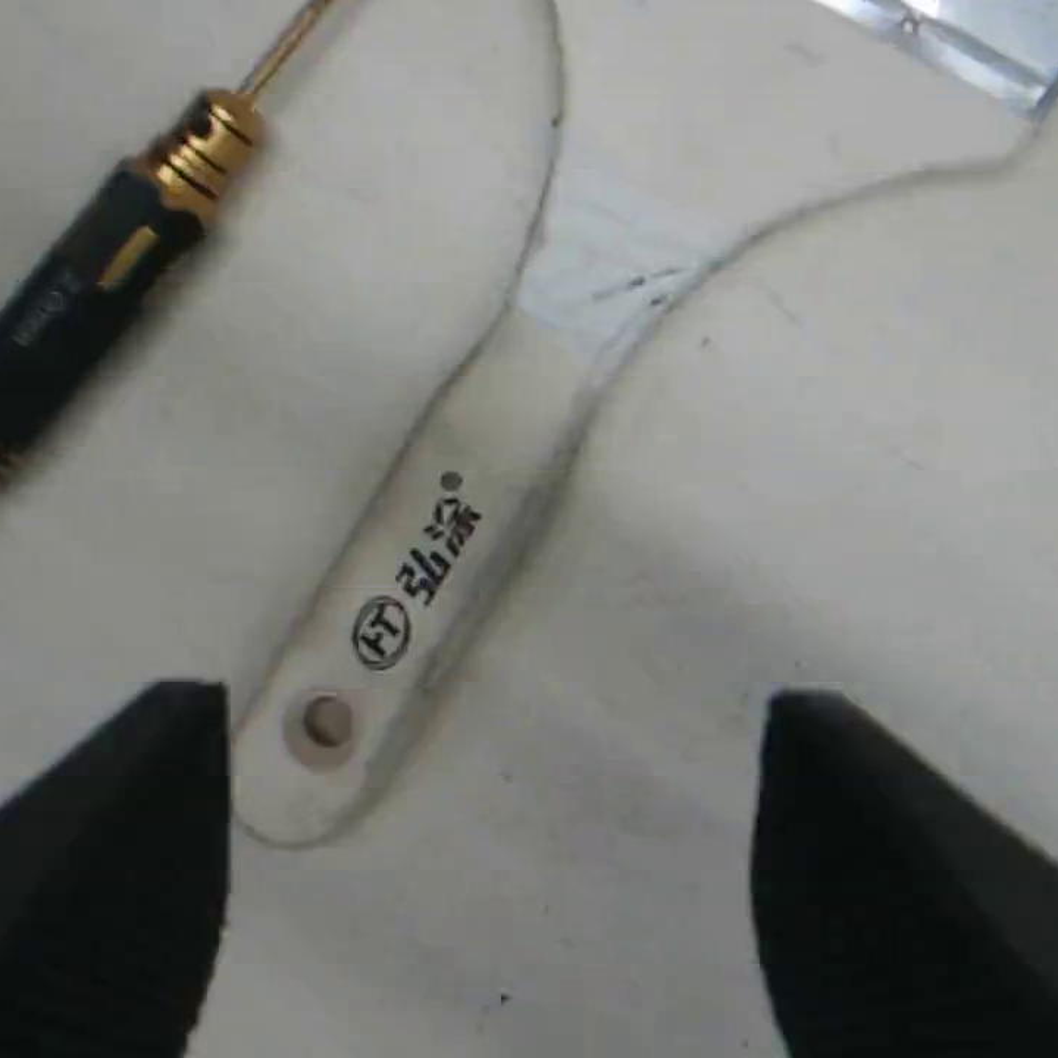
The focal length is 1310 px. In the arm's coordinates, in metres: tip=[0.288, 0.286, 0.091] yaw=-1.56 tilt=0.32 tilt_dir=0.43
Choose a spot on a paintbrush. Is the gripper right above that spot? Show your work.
Paintbrush: pixel (422, 573)
Spot straight below the gripper: (563, 601)
Gap right in the image ~ -0.024 m
Gap up in the image ~ 0.004 m
Image right, in the arm's axes = (cos(yaw), sin(yaw)) = (cos(-1.56), sin(-1.56)) = (0.011, -1.000)
Image up, in the arm's axes = (-sin(yaw), cos(yaw)) = (1.000, 0.011)
Move = gap right * image right + gap up * image up = -0.024 * (0.011, -1.000) + 0.004 * (1.000, 0.011) = (0.004, 0.024) m
New position = tip + move = (0.288, 0.286) + (0.004, 0.024) = (0.292, 0.310) m
Length of the move = sqrt(0.004**2 + 0.024**2) = 0.024 m
Lined up (within 0.02 m)? 0.024 >= 0.02, so no
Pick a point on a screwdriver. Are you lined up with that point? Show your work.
Screwdriver: pixel (40, 324)
Spot straight below the gripper: (563, 601)
Gap right in the image ~ -0.091 m
Gap up in the image ~ 0.045 m
Image right, in the arm's axes = (cos(yaw), sin(yaw)) = (cos(-1.56), sin(-1.56)) = (0.011, -1.000)
Image up, in the arm's axes = (-sin(yaw), cos(yaw)) = (1.000, 0.011)
Move = gap right * image right + gap up * image up = -0.091 * (0.011, -1.000) + 0.045 * (1.000, 0.011) = (0.044, 0.091) m
New position = tip + move = (0.288, 0.286) + (0.044, 0.091) = (0.332, 0.377) m
Length of the move = sqrt(0.044**2 + 0.091**2) = 0.101 m
Lined up (within 0.02 m)? 0.101 >= 0.02, so no
